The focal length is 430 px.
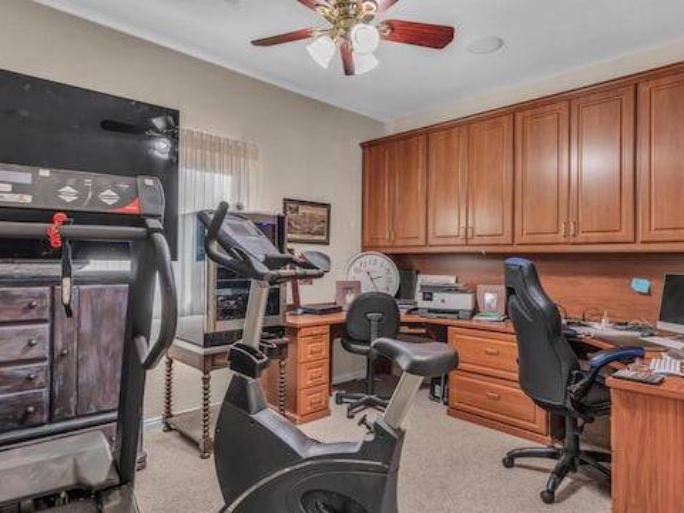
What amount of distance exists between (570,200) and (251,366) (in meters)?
2.76

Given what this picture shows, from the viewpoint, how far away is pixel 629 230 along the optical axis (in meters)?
2.91

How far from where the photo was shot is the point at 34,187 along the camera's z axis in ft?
6.86

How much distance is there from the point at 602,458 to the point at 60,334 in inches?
120

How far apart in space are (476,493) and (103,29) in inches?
145

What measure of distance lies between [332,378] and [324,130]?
249 cm

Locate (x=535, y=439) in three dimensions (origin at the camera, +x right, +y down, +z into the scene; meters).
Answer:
(1.35, 1.27, 2.90)

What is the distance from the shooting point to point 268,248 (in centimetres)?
175

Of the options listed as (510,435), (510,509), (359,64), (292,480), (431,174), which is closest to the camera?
(292,480)

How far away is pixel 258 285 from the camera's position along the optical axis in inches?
66.5

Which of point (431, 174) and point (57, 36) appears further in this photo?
point (431, 174)

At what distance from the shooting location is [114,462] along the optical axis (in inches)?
64.8

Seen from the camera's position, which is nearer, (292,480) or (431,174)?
(292,480)

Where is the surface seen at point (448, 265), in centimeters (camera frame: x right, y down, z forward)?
(110, 10, 435)

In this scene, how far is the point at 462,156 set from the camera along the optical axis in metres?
3.86

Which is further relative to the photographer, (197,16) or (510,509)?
(197,16)

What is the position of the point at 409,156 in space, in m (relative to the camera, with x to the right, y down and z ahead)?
(0.69, -1.01, 4.26)

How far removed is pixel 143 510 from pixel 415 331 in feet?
8.40

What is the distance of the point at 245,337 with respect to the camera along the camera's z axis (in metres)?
1.73

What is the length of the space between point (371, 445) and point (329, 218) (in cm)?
315

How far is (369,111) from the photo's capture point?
15.2 ft

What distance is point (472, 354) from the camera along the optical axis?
3.30m

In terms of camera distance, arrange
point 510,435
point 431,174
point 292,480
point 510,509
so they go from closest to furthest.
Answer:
point 292,480 < point 510,509 < point 510,435 < point 431,174
